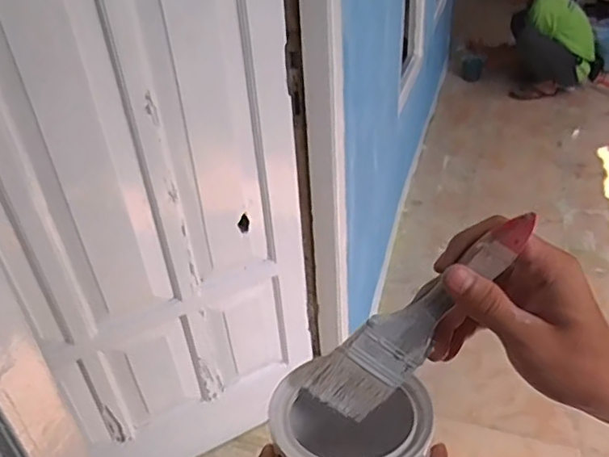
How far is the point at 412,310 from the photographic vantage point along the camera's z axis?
355mm

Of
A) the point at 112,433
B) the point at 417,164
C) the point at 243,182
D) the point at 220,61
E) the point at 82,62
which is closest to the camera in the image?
the point at 82,62

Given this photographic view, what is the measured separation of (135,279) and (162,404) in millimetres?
395

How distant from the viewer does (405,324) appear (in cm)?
35.7

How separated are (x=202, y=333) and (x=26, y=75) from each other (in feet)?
2.262

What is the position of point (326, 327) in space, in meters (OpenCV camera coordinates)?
(0.059, 0.263, 1.507)

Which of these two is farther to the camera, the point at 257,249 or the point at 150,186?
the point at 257,249

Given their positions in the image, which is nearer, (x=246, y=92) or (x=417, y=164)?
(x=246, y=92)

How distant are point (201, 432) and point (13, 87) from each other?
0.981 metres

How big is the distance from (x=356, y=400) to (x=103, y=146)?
0.746 metres

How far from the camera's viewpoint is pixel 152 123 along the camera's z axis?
993 mm

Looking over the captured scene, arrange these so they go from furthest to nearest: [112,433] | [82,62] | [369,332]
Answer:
[112,433]
[82,62]
[369,332]

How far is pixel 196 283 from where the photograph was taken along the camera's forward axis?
1233 millimetres

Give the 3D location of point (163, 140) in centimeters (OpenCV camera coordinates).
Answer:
(-25.4, -15.9, 102.3)

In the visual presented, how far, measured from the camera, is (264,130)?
1122 millimetres

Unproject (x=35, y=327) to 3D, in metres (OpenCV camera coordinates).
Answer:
(-0.516, 0.190, 1.090)

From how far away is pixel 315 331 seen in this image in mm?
1506

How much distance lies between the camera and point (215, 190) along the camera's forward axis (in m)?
1.143

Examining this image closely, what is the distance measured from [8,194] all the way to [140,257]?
0.278 meters

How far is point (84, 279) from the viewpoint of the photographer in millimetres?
1092

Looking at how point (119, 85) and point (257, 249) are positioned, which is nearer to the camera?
point (119, 85)

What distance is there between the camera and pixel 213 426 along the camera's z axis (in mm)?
1483

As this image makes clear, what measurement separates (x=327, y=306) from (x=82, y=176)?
0.724 meters
